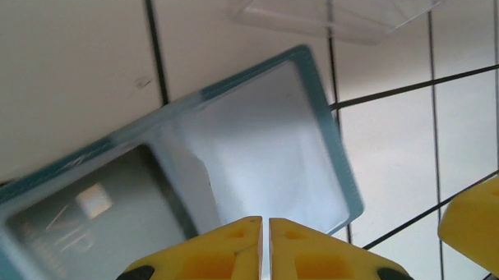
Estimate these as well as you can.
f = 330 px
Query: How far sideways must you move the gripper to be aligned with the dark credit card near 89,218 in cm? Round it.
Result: left by 7
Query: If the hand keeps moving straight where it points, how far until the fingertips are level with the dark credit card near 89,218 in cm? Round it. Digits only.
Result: 3
